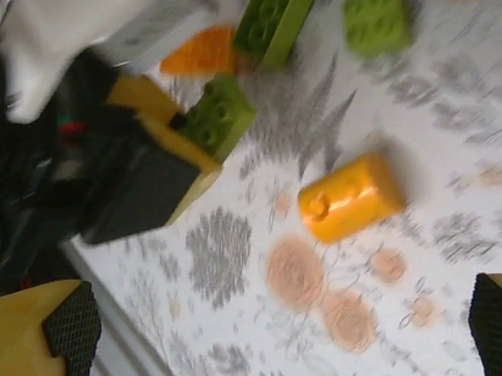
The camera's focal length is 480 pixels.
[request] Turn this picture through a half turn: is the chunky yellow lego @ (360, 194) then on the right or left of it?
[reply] Left.
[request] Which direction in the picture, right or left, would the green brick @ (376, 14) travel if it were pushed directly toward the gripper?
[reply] Left.
